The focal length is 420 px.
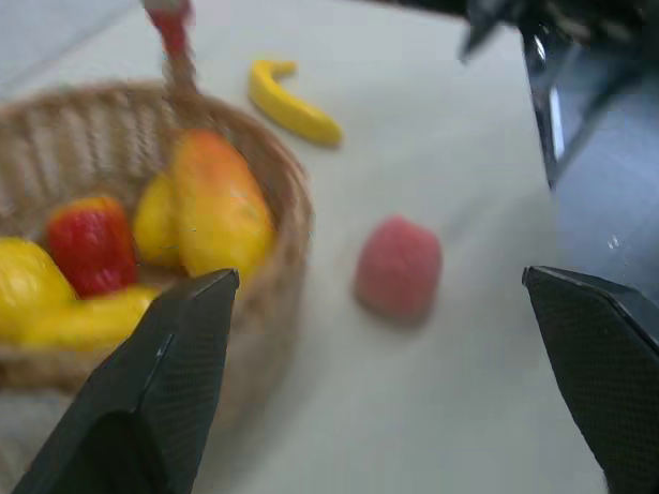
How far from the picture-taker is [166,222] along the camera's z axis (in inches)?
10.98

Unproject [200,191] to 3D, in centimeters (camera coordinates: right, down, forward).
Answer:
(-7.3, -3.2, 23.9)

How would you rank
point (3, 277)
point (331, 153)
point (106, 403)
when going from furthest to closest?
point (331, 153)
point (3, 277)
point (106, 403)

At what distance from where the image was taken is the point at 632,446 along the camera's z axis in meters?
0.065

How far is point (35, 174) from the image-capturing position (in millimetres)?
273

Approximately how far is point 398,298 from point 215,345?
18.8 centimetres

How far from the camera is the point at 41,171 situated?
0.900 ft

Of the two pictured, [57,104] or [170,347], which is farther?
[57,104]

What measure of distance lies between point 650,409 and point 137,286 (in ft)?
0.898

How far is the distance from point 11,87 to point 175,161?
0.320 metres

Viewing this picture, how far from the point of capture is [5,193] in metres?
0.262

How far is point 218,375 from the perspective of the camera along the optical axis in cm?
8.5

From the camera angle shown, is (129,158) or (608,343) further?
(129,158)

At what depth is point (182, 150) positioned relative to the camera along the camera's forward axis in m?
0.261

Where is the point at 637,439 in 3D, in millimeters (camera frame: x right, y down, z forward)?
(48, 30, 64)

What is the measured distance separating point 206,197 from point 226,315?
15.7cm

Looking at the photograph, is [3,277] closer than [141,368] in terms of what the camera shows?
No

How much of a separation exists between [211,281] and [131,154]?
0.249 m

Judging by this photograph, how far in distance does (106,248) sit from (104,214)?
0.023m

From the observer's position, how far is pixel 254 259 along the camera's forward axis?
223mm

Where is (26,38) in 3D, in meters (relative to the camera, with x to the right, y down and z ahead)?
(-0.315, -0.217, 0.436)

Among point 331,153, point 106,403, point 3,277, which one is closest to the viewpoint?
point 106,403

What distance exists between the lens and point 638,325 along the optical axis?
6.5 cm
